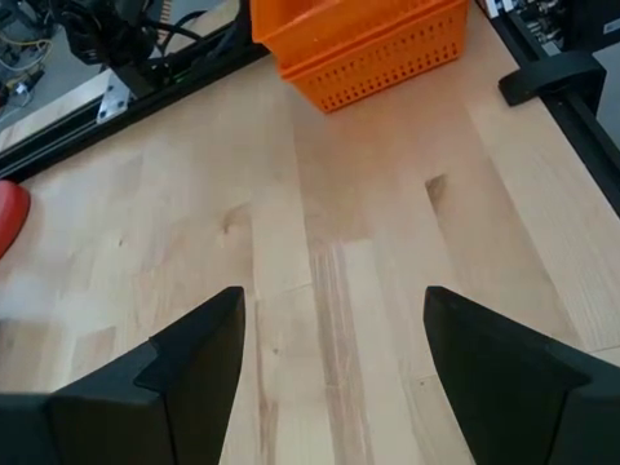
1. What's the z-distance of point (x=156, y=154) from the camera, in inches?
That's 18.2 in.
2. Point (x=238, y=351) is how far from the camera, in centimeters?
Somewhere near 9.7 cm.
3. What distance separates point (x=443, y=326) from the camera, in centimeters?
Looks like 9.4 cm.
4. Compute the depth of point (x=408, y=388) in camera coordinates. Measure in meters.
Point (x=408, y=388) sits about 0.235 m away.
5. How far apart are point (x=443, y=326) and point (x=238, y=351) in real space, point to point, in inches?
1.9 in or so.
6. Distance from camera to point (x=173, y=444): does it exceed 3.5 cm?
yes
